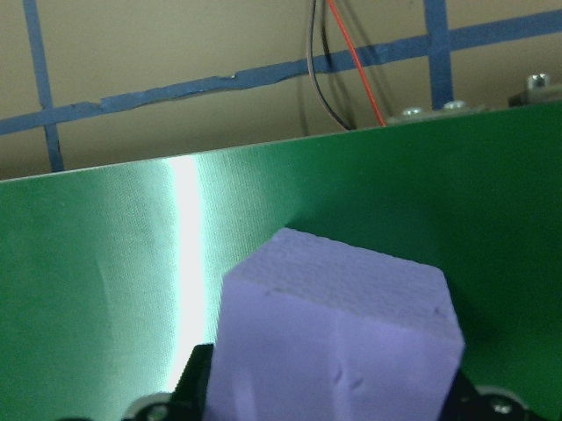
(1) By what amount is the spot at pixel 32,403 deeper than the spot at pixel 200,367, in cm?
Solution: 7.3 cm
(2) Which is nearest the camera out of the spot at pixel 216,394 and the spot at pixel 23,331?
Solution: The spot at pixel 216,394
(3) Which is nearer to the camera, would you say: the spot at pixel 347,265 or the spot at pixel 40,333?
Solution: The spot at pixel 347,265
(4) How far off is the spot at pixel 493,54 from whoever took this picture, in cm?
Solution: 19.1 cm
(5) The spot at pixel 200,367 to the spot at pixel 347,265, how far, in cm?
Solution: 5.9 cm
